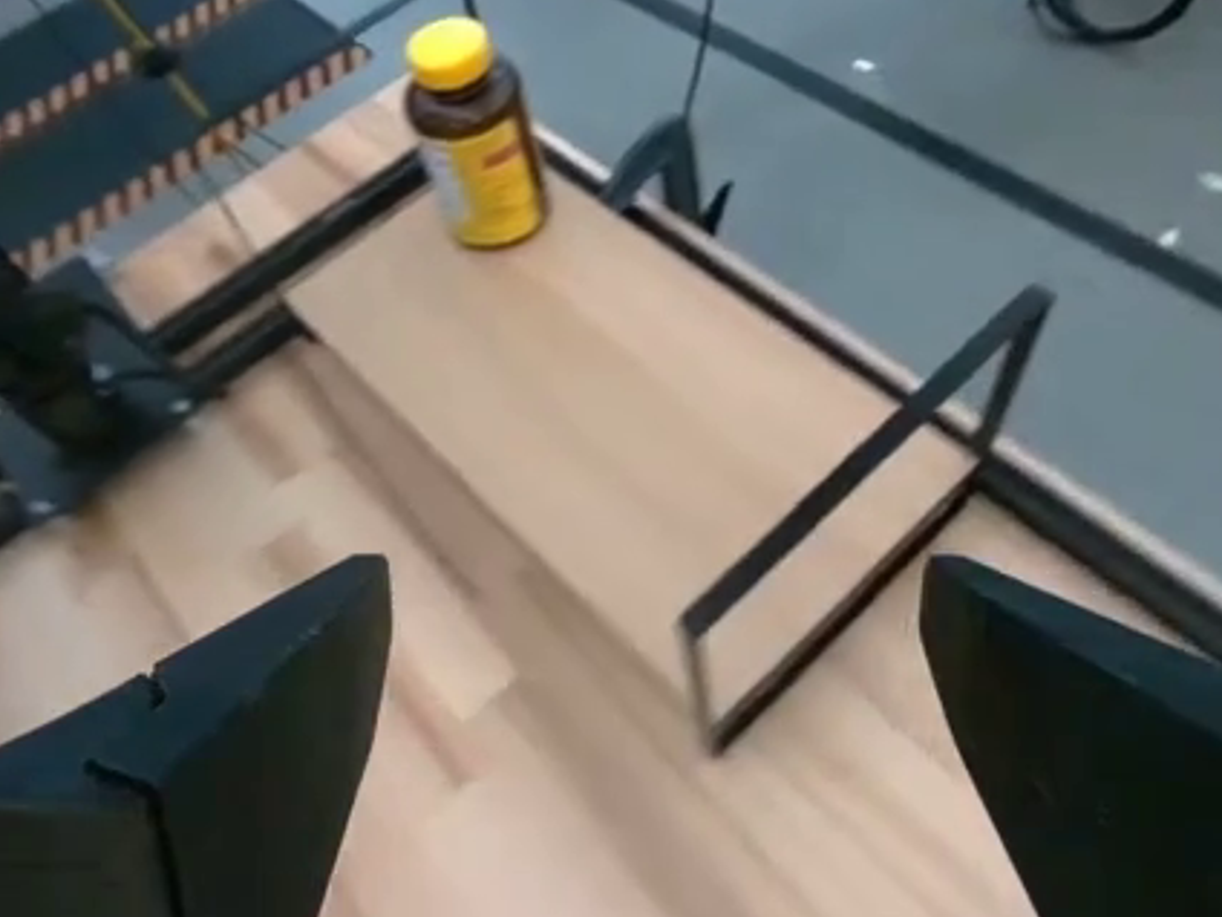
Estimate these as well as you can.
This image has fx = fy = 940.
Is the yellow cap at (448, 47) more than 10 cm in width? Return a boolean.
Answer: False
